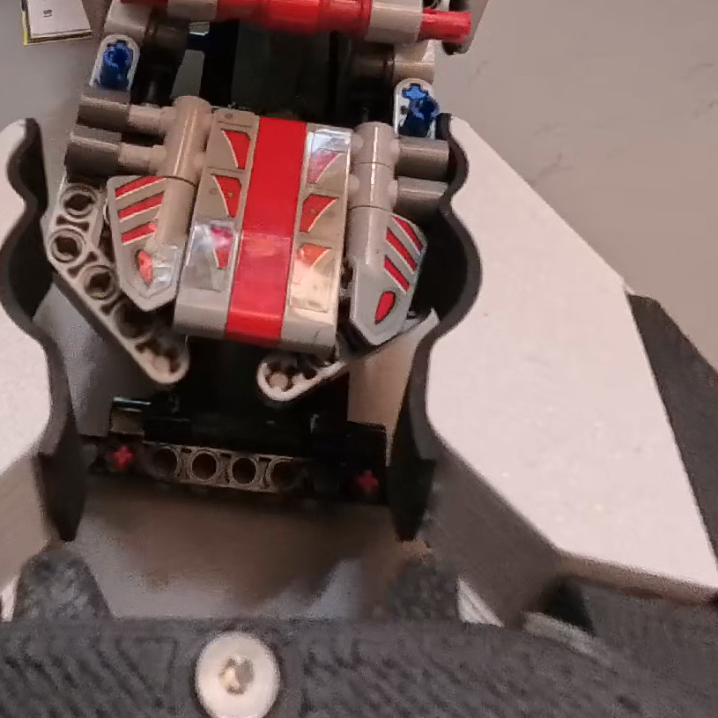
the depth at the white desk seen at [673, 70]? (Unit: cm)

23.2 cm, roughly.

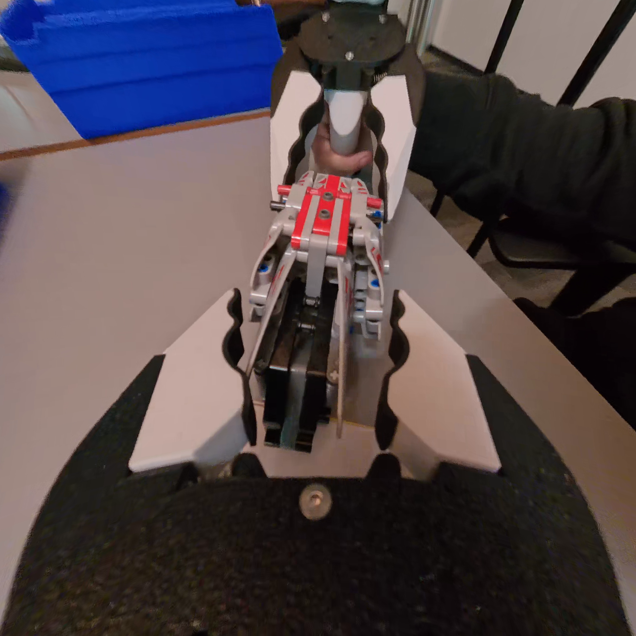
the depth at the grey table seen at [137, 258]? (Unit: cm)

24.0 cm, roughly.

